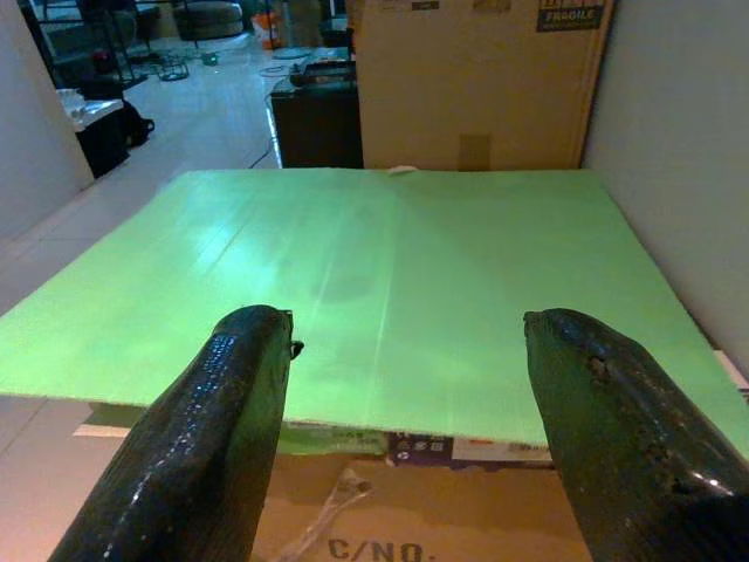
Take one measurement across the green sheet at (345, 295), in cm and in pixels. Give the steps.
Real size ≈ 61.0 cm
Edges: (50, 279), (686, 314)
Size in the image = √((686 - 50)² + (314 - 279)²) = 637 px
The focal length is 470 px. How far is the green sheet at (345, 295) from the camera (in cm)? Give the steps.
Depth = focal length × real size / size in the image = 470 × 61.0 / 637 = 45.0 cm
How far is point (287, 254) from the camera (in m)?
0.508
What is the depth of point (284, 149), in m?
1.065
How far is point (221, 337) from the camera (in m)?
0.080
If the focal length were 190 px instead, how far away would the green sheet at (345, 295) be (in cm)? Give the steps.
Depth = focal length × real size / size in the image = 190 × 61.0 / 637 = 18.2 cm
